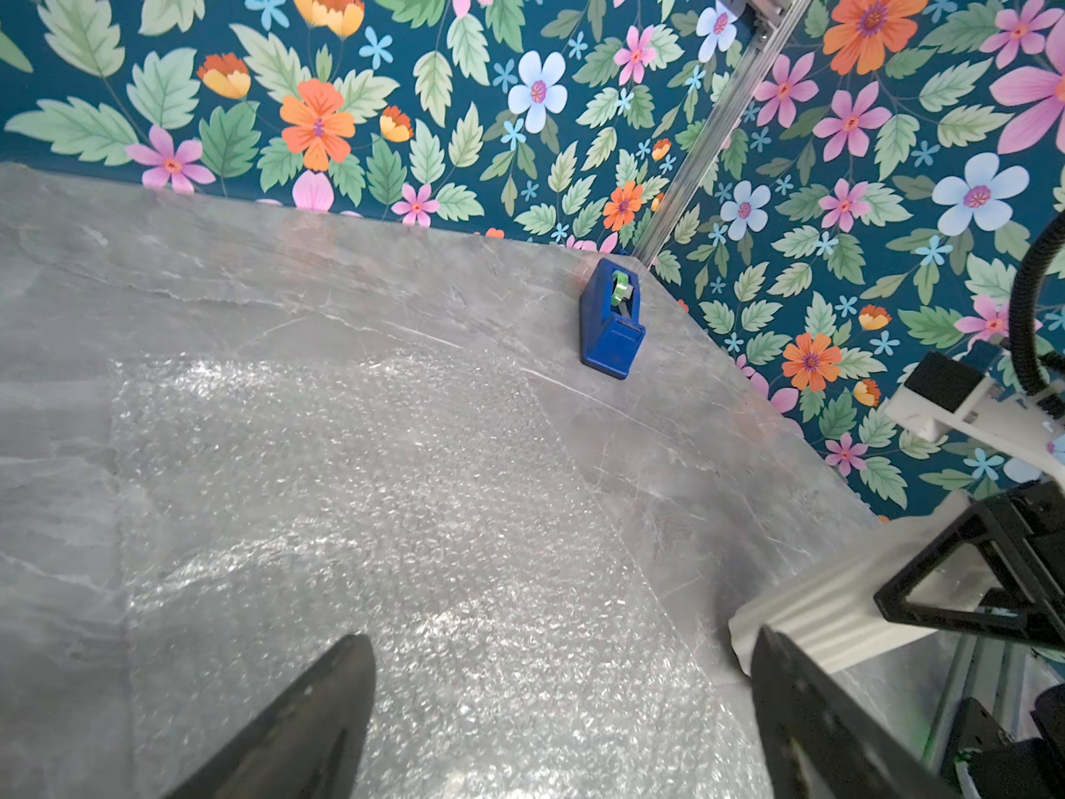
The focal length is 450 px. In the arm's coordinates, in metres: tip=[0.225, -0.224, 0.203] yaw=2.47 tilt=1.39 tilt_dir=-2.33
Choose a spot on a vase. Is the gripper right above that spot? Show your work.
Vase: pixel (827, 608)
Where the gripper would land: below the image
Offset right in the image ≈ 0.216 m
Offset up in the image ≈ 0.100 m
Image right, in the arm's axes = (cos(yaw), sin(yaw)) = (cos(2.47), sin(2.47)) = (-0.783, 0.622)
Image up, in the arm's axes = (-sin(yaw), cos(yaw)) = (-0.622, -0.783)
Move = offset right * image right + offset up * image up = 0.216 * (-0.783, 0.622) + 0.100 * (-0.622, -0.783) = (-0.231, 0.056) m
New position = tip + move = (0.225, -0.224) + (-0.231, 0.056) = (-0.006, -0.168) m
Length of the move = sqrt((-0.231)^2 + 0.056^2) = 0.238 m
Lined up (within 0.02 m)? 0.238 >= 0.02, so no
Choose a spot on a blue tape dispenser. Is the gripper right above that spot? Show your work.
Blue tape dispenser: pixel (612, 325)
Where the gripper would land: below the image
Offset right in the image ≈ 0.105 m
Offset up in the image ≈ 0.405 m
Image right, in the arm's axes = (cos(yaw), sin(yaw)) = (cos(2.47), sin(2.47)) = (-0.783, 0.622)
Image up, in the arm's axes = (-sin(yaw), cos(yaw)) = (-0.622, -0.783)
Move = offset right * image right + offset up * image up = 0.105 * (-0.783, 0.622) + 0.405 * (-0.622, -0.783) = (-0.334, -0.252) m
New position = tip + move = (0.225, -0.224) + (-0.334, -0.252) = (-0.109, -0.476) m
Length of the move = sqrt((-0.334)^2 + (-0.252)^2) = 0.418 m
Lined up (within 0.02 m)? 0.418 >= 0.02, so no
